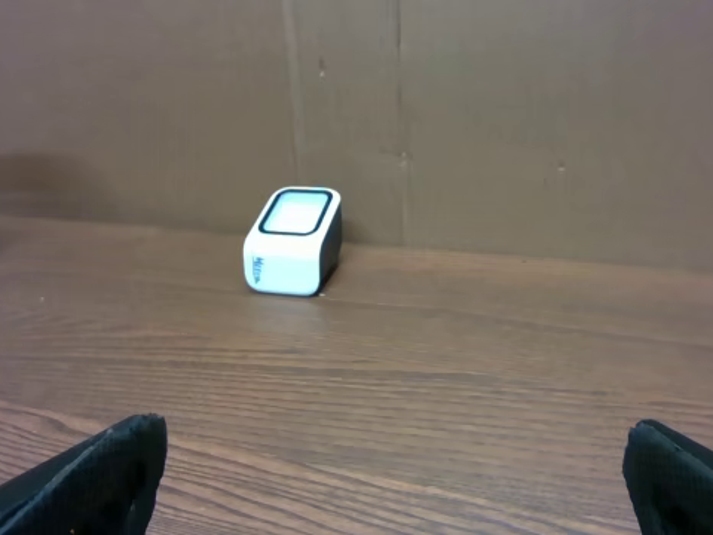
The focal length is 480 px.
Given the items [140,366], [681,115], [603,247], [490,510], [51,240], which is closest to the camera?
[490,510]

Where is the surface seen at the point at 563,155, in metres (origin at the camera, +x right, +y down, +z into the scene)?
(0.239, -0.129, 0.535)

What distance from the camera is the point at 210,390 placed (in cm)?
40.5

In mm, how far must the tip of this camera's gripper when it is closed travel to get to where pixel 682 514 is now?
50

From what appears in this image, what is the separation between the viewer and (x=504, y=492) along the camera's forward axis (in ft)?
0.96

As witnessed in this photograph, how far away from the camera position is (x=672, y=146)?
49.2 centimetres

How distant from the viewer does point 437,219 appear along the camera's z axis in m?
0.62

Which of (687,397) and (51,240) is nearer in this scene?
(687,397)

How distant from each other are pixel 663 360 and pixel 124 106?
74.7 centimetres

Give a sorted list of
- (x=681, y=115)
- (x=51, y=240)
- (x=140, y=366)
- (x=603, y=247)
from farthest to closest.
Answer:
(x=51, y=240), (x=603, y=247), (x=681, y=115), (x=140, y=366)

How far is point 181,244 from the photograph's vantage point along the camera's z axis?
2.315ft

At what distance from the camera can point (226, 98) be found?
0.66 meters

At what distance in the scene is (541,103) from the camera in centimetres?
52.1

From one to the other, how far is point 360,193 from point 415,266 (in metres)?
0.13

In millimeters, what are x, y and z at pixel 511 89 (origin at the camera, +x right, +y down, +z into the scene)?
(175, -200, 527)

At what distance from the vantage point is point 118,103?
71.8cm

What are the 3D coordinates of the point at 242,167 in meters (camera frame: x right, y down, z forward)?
(-0.157, -0.141, 0.690)

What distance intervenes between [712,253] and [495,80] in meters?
0.32

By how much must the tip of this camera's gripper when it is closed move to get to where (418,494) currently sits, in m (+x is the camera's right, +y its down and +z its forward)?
(0.031, 0.106, 0.202)

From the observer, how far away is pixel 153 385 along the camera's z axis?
41.5 cm

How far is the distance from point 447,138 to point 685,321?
0.32 meters

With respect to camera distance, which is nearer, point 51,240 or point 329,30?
point 329,30

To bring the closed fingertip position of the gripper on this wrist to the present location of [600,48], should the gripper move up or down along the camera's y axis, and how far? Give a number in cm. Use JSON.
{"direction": "up", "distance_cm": 26.4}

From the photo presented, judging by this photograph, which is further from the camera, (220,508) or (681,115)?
(681,115)

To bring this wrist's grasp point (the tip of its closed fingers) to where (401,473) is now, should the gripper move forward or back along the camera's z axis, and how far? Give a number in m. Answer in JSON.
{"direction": "forward", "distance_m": 0.219}

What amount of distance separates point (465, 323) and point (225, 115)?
43.2cm

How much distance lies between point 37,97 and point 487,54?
0.67m
